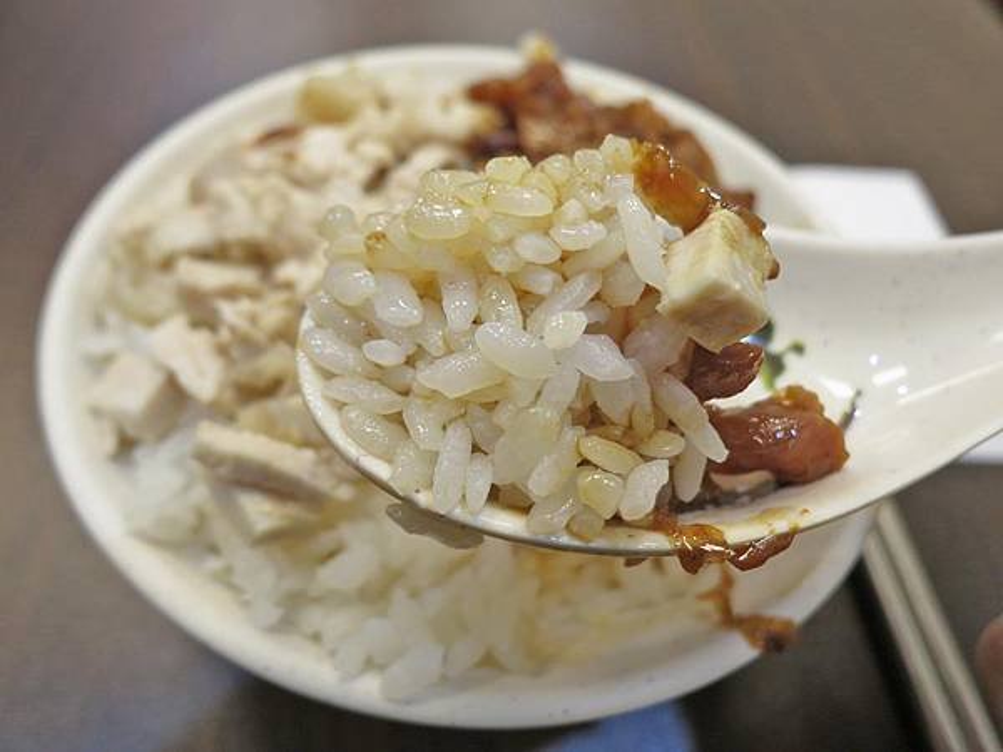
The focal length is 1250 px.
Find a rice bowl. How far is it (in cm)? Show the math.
Pixel: (221, 597)
Edge pixels: (47, 350), (529, 724)
Span in pixels = √((529 - 47)² + (724 - 350)²) = 610 px
Actual span ≈ 8.9 cm
Distance = focal length · actual span / span in pixels = 1250 · 8.9 / 610 = 18.2 cm
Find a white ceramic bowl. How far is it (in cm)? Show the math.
Pixel: (298, 655)
Edge pixels: (64, 254), (806, 615)
Span in pixels = √((806 - 64)² + (615 - 254)²) = 825 px
Actual span ≈ 12.4 cm
Distance = focal length · actual span / span in pixels = 1250 · 12.4 / 825 = 18.8 cm
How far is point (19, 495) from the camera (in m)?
0.21
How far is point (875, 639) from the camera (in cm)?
19.3
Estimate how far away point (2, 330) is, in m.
0.23
